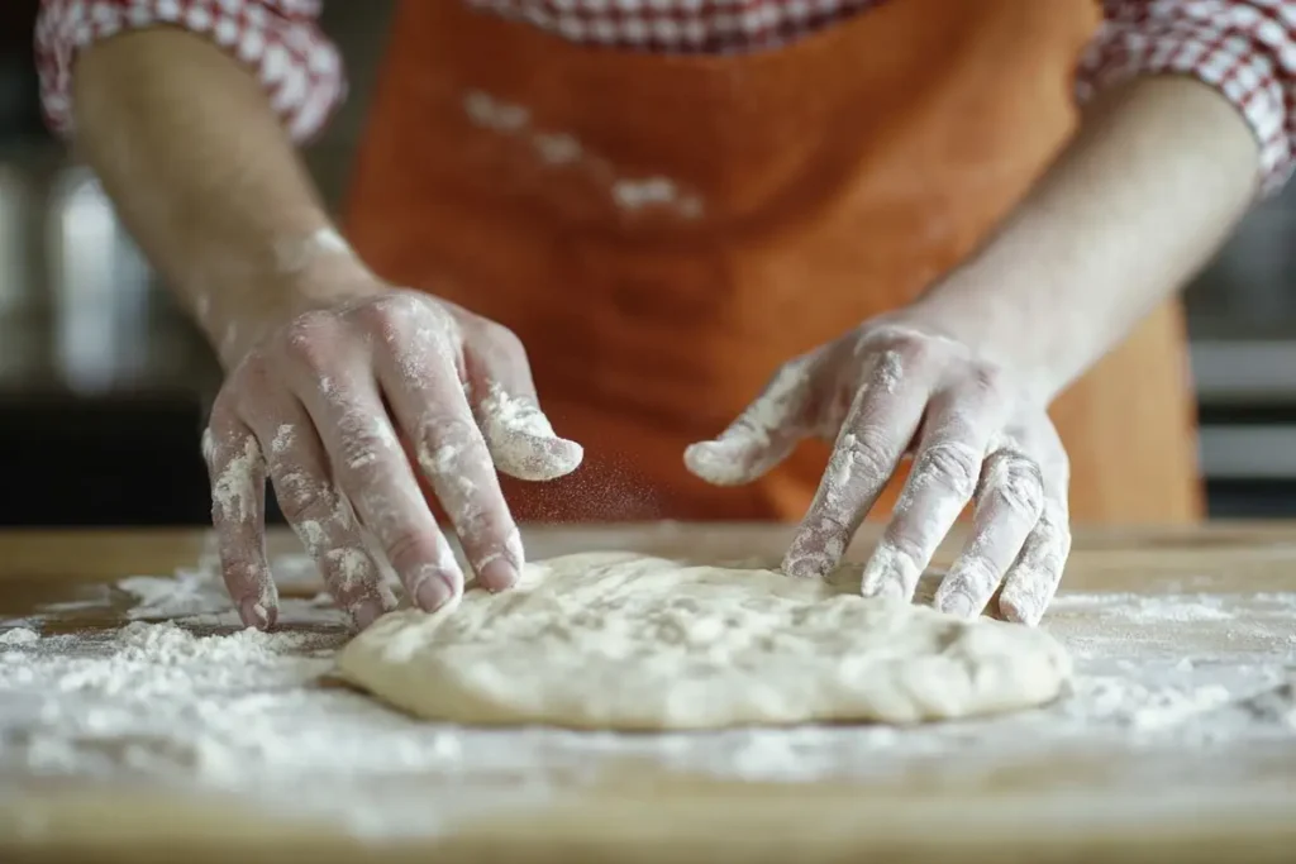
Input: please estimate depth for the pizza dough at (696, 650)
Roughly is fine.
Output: 79 centimetres
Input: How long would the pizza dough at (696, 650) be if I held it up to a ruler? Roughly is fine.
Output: 28 centimetres
